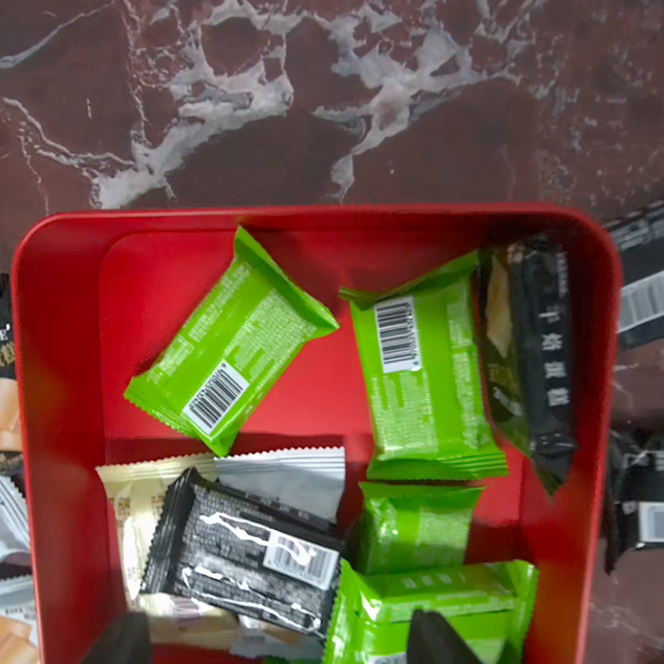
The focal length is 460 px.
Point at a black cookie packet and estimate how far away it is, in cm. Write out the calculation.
Position in the image: (244, 550)
Edge pixels: (156, 527), (339, 582)
Apparent size = sqrt((339 - 156)^2 + (582 - 527)^2) = 191 px
True size ≈ 7.7 cm
Depth = focal length * true size / apparent size = 460 * 7.7 / 191 = 18.5 cm
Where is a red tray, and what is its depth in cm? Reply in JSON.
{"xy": [29, 393], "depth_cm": 15.9}
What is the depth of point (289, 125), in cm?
18.8
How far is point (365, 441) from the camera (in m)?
0.201
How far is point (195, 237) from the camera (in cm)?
19.8
